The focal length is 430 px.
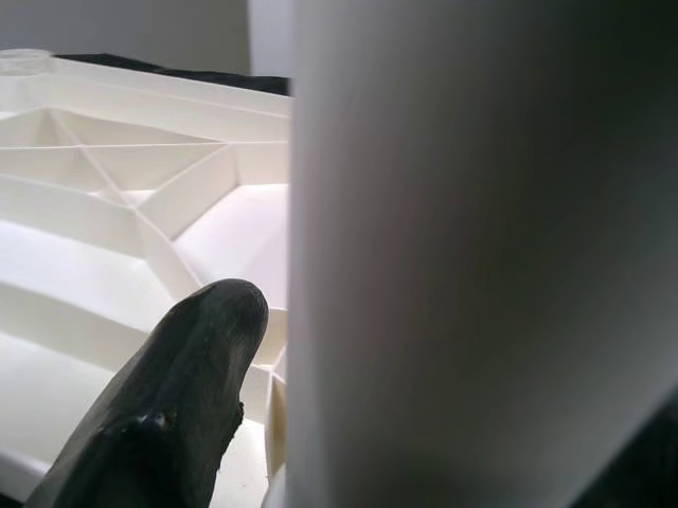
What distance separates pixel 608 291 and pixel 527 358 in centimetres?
1.9

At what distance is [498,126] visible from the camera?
7.8 cm

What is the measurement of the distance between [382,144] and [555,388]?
0.062 m

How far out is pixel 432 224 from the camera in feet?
0.277

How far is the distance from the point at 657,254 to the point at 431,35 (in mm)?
58

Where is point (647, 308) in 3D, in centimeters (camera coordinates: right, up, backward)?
(5.1, -1.0, -7.0)

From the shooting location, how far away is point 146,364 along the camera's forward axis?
0.207 ft

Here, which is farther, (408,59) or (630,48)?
(408,59)

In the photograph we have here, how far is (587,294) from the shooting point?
0.249 ft

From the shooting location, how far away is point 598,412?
0.239 ft

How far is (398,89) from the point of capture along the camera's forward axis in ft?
0.310

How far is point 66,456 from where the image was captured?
0.059m

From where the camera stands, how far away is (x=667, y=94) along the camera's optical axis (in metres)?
0.061

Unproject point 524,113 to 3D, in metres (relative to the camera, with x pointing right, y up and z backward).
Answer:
(0.034, 0.024, -0.077)

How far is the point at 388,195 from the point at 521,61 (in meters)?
0.036

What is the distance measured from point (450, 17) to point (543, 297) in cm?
5.7

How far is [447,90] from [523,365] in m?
0.054

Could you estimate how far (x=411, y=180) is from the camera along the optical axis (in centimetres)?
9.0

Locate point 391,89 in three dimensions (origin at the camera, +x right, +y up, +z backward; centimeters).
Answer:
(1.2, 3.6, -9.6)
